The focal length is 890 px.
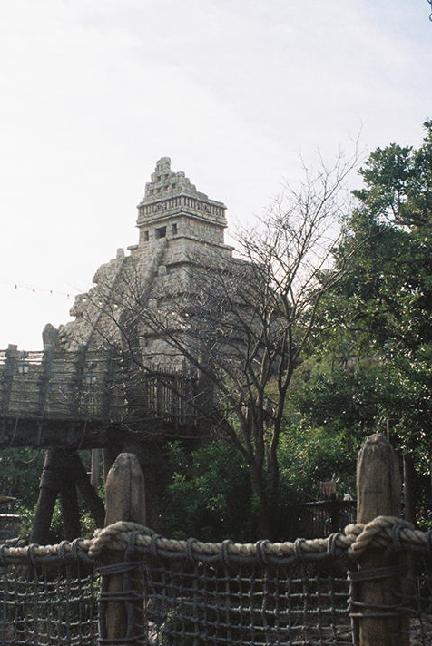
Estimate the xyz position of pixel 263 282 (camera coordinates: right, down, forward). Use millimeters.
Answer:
(822, -699, 15431)

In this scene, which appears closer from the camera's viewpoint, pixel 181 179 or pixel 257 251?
pixel 257 251

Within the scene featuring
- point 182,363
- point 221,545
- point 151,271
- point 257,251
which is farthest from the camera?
point 151,271

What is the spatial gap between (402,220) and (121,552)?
1169 cm

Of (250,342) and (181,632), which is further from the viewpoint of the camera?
(250,342)

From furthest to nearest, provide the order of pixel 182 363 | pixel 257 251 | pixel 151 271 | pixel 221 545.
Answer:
1. pixel 151 271
2. pixel 182 363
3. pixel 257 251
4. pixel 221 545

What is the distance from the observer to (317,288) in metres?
15.0

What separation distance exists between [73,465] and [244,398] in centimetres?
389

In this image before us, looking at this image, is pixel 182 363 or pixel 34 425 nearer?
pixel 34 425

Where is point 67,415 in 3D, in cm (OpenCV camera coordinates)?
(-275, 171, 1661)

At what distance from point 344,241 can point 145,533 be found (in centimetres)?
1121

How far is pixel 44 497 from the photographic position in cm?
1727

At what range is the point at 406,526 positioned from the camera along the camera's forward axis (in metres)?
3.46

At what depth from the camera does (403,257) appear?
1351 centimetres

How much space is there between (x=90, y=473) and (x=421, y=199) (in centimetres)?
1306

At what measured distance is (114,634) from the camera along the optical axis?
13.5 ft

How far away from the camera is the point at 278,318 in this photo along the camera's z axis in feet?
52.4

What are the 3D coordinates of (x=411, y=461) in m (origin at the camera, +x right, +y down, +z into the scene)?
(2.71, 1.92, 12.48)

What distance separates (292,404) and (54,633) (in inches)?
201

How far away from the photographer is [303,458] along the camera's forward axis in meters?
15.4

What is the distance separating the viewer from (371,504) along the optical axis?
3526mm

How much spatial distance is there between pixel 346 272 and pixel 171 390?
15.7ft

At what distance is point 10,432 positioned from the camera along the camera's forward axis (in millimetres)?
16207
